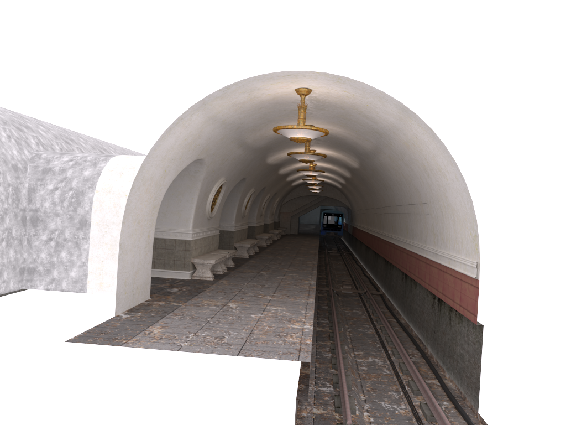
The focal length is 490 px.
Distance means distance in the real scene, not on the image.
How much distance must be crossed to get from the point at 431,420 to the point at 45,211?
7.86 meters

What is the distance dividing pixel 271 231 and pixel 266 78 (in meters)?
23.0

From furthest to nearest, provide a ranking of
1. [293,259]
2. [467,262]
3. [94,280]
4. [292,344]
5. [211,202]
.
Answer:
[293,259] → [211,202] → [94,280] → [467,262] → [292,344]

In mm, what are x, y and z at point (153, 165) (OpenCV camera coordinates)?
(-2185, -797, 8265)

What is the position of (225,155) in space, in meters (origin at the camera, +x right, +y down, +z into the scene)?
(-1.41, -1.40, 12.11)

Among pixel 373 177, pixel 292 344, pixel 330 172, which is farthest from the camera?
pixel 330 172

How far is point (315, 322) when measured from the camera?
12724 millimetres

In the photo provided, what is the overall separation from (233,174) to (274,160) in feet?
11.6

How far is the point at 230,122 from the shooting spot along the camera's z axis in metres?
9.83

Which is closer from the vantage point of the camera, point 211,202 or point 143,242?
point 143,242

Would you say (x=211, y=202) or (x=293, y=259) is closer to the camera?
(x=211, y=202)

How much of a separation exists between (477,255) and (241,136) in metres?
6.16

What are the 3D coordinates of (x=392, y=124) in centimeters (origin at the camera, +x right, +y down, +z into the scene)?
(199, -161, 895)

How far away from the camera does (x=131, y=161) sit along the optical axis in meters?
10.2

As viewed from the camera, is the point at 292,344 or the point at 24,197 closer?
the point at 292,344

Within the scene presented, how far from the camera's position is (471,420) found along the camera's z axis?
6.91 metres

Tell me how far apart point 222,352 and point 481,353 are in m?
3.96

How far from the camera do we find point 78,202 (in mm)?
9604

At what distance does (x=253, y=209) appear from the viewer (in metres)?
24.1

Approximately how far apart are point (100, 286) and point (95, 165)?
2492mm

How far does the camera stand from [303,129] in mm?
8304

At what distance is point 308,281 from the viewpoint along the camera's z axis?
13004mm

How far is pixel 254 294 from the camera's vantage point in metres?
10.5
